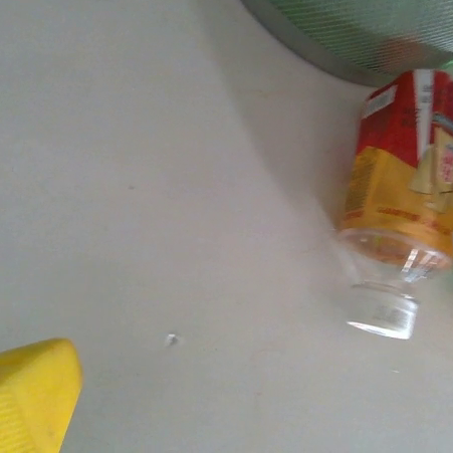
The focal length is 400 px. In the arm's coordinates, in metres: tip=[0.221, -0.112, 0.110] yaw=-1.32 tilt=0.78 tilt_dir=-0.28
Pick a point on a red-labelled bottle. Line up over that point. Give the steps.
Red-labelled bottle: pixel (410, 161)
Going straight down, the gripper lands at: (181, 327)
Offset right in the picture: about 0.091 m
Offset up in the picture: about 0.075 m
Picture right, in the arm's axes = (cos(yaw), sin(yaw)) = (cos(-1.32), sin(-1.32)) = (0.248, -0.969)
Picture up, in the arm's axes = (-sin(yaw), cos(yaw)) = (0.969, 0.248)
Move = offset right * picture right + offset up * picture up = 0.091 * (0.248, -0.969) + 0.075 * (0.969, 0.248) = (0.095, -0.070) m
Goal = tip + move = (0.221, -0.112) + (0.095, -0.070) = (0.316, -0.182) m
Distance to move = sqrt(0.095^2 + (-0.070)^2) = 0.118 m
Lined up before the move (within 0.02 m)? 0.118 >= 0.02, so no
